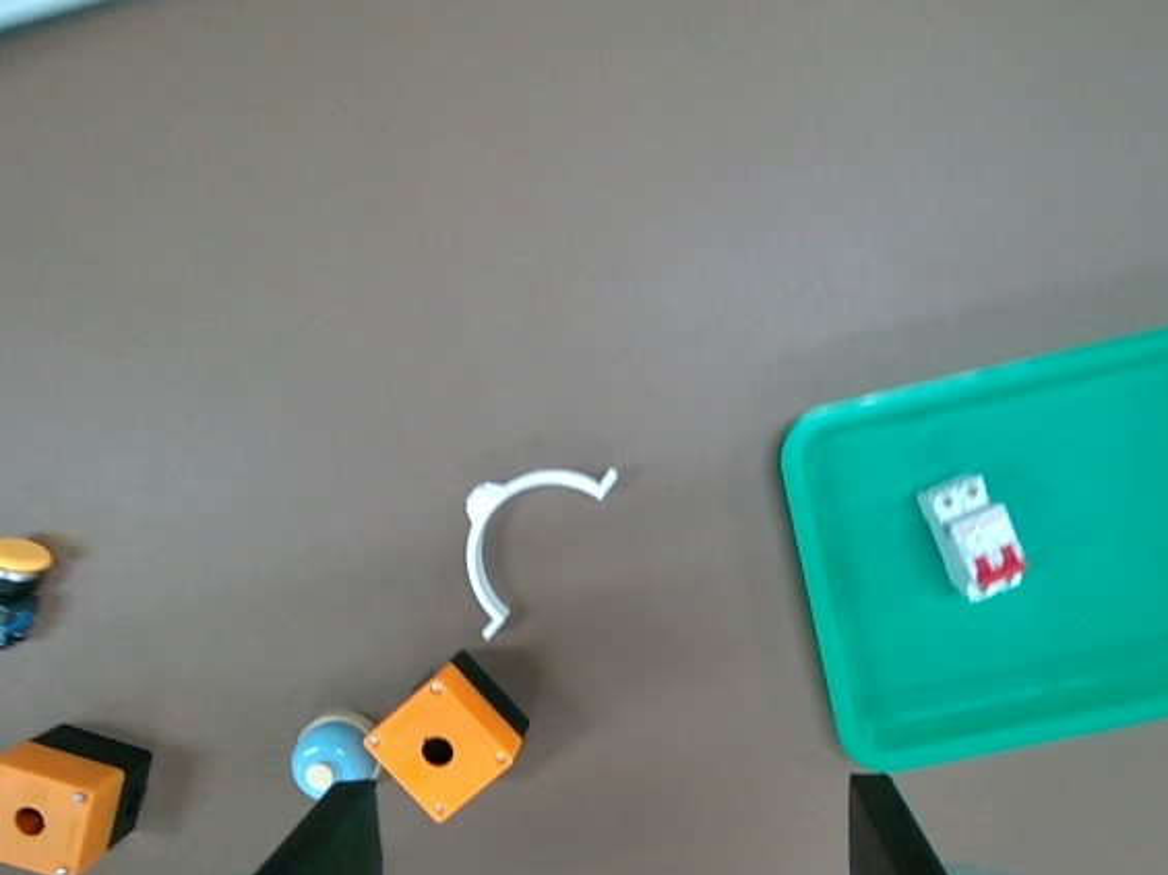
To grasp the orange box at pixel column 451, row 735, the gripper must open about 8.8 centimetres.
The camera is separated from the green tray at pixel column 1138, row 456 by 55.2 centimetres.
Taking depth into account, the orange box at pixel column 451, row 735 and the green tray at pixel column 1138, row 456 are 50.8 centimetres apart.
